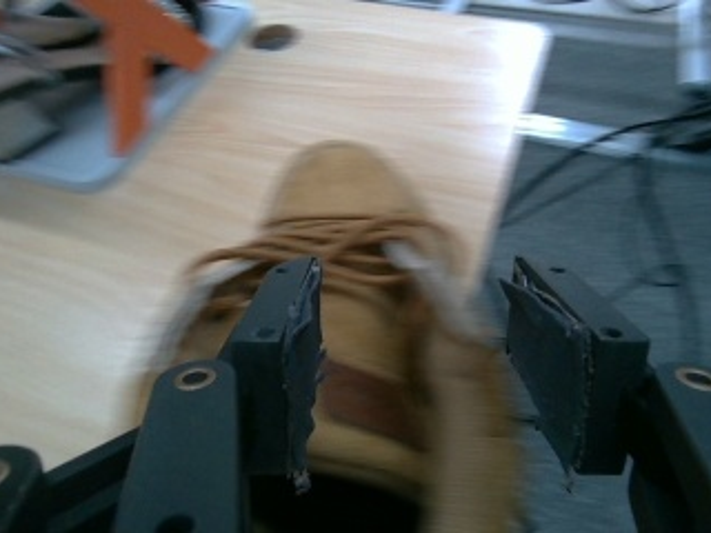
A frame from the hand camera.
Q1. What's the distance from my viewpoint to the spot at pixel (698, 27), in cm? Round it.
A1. Roughly 140cm.

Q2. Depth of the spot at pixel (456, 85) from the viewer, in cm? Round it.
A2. Close to 40cm.

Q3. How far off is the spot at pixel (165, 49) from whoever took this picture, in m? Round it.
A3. About 0.38m from the camera.

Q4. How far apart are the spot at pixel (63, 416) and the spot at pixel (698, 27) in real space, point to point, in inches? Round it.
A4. About 72in, straight-line.

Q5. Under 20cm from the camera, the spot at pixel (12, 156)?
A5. no

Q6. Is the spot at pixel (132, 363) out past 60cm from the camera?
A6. no

